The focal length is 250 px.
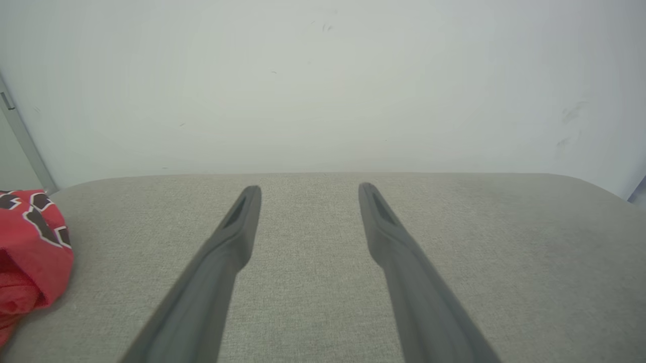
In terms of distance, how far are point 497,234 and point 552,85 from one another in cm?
57.0

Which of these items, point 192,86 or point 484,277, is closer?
point 484,277

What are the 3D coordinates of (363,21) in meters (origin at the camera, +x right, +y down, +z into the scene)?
(0.088, -0.313, 0.500)

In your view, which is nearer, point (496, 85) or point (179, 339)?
point (179, 339)

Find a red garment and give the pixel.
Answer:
(30,242)

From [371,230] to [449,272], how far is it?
0.235m

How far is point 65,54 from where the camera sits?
1.501 feet

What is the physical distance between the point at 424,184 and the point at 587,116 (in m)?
0.670

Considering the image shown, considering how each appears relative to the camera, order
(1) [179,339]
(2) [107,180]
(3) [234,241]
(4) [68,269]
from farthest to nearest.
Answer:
(2) [107,180], (4) [68,269], (3) [234,241], (1) [179,339]

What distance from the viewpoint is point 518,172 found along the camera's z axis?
0.735m

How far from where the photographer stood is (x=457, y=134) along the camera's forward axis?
647mm

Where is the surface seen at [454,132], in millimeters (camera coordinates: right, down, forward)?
(351, -111, 643)

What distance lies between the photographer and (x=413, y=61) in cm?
54.8

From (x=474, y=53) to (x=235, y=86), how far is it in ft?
1.787

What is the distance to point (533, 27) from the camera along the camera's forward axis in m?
0.545

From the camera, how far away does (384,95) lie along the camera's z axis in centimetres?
57.5

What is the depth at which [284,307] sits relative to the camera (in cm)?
22.1

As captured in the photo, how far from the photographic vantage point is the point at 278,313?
8.52 inches
